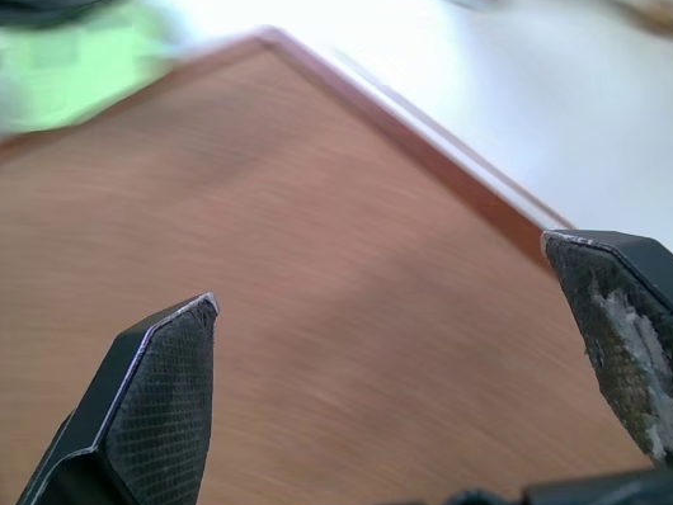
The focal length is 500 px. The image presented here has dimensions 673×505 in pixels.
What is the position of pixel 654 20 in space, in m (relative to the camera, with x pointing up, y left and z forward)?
(0.171, -0.234, 0.373)

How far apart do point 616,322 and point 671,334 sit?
0.01 m

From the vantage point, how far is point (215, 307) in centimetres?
10.8

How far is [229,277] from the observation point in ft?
0.86

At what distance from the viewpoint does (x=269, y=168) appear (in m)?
0.32

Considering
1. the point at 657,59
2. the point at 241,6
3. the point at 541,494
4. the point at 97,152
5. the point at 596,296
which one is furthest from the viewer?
the point at 241,6

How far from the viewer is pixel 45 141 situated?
0.32 meters

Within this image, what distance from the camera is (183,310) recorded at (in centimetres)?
9.0

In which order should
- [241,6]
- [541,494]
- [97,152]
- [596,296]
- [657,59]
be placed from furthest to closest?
[241,6]
[657,59]
[97,152]
[596,296]
[541,494]

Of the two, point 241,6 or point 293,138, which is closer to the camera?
point 293,138

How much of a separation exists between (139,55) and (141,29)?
19 millimetres

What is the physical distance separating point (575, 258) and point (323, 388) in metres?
0.16

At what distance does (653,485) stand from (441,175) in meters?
0.28

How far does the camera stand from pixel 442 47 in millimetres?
425

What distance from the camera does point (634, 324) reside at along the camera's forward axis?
0.235ft

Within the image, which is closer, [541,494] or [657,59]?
[541,494]

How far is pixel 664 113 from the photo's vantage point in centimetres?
37.7

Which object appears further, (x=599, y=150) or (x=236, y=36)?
(x=236, y=36)

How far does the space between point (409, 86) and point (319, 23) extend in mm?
112

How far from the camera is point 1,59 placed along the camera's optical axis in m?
0.34

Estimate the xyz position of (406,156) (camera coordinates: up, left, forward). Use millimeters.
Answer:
(61, -45, 324)

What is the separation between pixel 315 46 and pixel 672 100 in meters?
0.28

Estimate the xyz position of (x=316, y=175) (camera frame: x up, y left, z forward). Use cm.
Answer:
(4.7, 1.2, 31.3)
